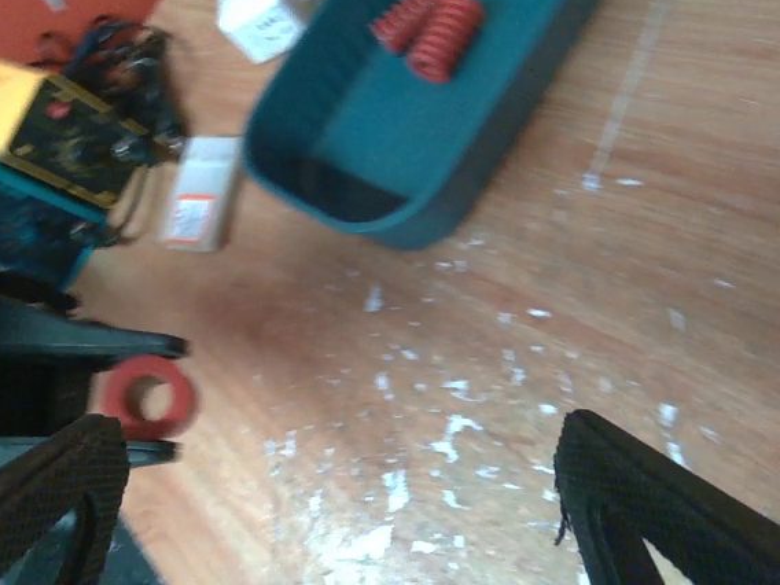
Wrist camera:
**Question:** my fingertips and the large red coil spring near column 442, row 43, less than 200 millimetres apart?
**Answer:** No

